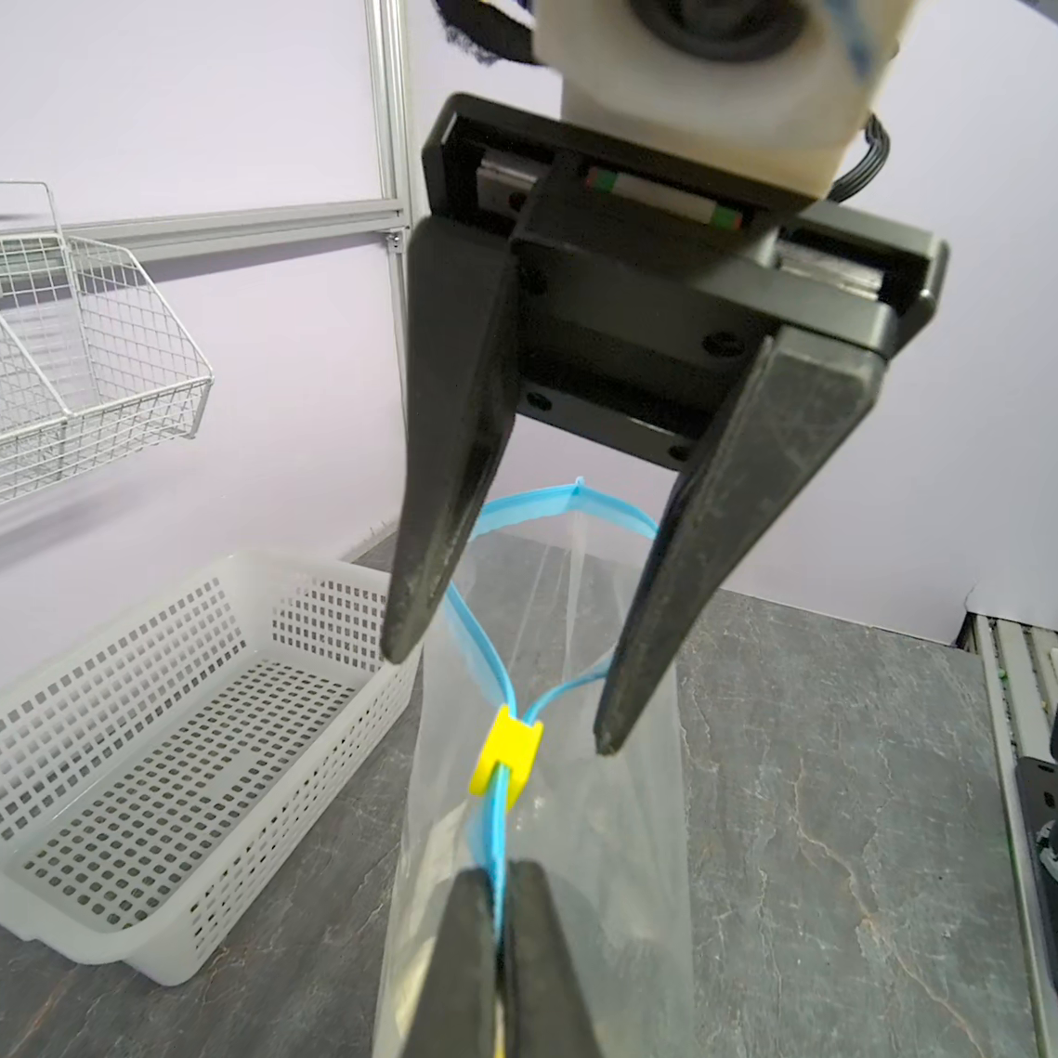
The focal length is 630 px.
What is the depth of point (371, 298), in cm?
83.7
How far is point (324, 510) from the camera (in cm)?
83.3
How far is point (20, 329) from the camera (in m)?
0.483
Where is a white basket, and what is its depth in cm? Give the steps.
Location: (112, 806)
Edges: (0, 922), (289, 557)
Span in the image = sqrt((289 - 0)**2 + (922 - 557)**2) = 466 px
True span ~ 36.2 cm
Depth = focal length * true span / span in the image = 630 * 36.2 / 466 = 48.9 cm
